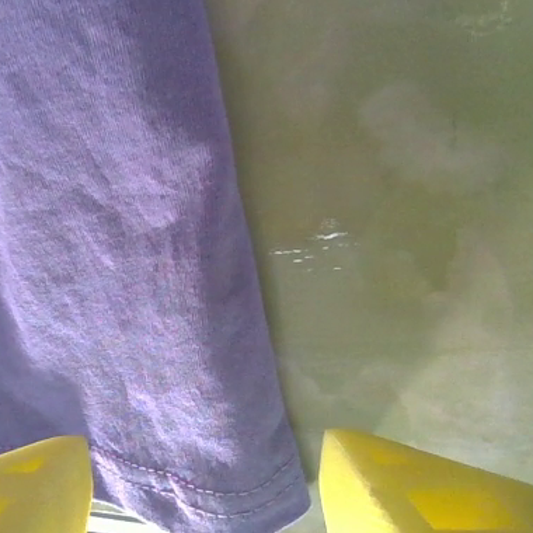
Prompt: Which way is the shirt at <25, 188>, left or right of the gripper jaws? Return JSON.
Response: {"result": "left"}

Prompt: Compute the up-down displacement of the shirt at <25, 188> from the gripper's pointing axis in the gripper's frame. (in millimeters) Return JSON. Positive means up.
Response: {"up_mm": 33}

Prompt: With 20 mm more along my pointing direction, would I still be short of the shirt at <25, 188>? Return JSON.
Response: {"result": true}

